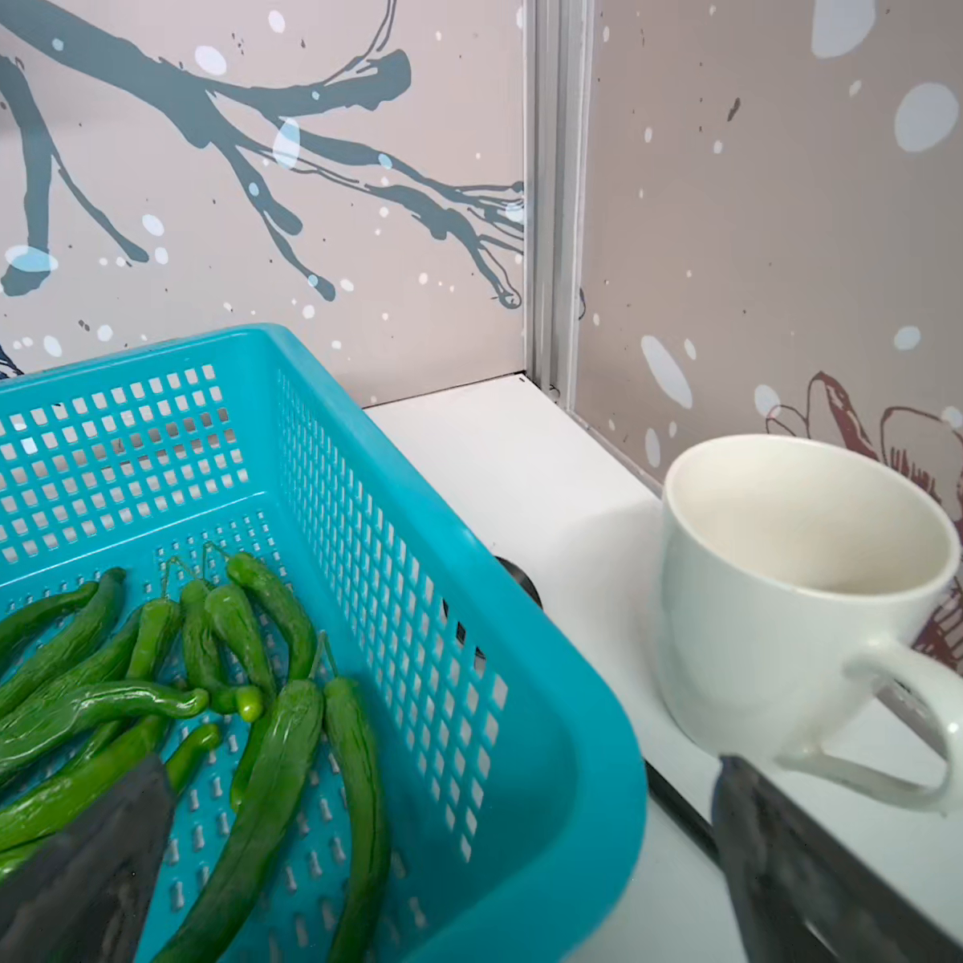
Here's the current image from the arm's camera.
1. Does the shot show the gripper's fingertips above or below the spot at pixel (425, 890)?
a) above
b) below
a
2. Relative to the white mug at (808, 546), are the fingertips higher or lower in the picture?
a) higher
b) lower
b
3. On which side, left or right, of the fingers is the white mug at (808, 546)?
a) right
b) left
a
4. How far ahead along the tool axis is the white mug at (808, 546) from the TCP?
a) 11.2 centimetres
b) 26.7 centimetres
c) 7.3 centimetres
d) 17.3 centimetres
a
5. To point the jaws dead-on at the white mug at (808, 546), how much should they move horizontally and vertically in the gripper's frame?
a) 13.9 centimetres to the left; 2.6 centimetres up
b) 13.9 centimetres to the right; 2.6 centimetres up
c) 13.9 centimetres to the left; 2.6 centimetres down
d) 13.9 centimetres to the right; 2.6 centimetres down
d
